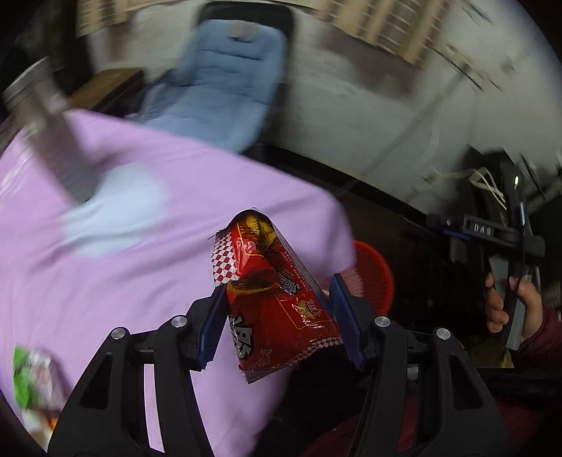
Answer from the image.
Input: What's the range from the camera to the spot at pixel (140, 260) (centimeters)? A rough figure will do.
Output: Estimated at 19 cm.
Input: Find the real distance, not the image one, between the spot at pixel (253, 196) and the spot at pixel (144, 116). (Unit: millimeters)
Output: Around 772 mm, point to point.
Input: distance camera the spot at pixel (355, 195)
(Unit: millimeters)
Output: That's 1287 mm.
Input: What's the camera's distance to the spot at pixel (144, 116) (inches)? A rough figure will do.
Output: Somewhere near 26 in.
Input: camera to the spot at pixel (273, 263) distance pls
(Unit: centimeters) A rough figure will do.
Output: Its depth is about 13 cm.
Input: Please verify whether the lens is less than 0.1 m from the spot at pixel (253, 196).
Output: no
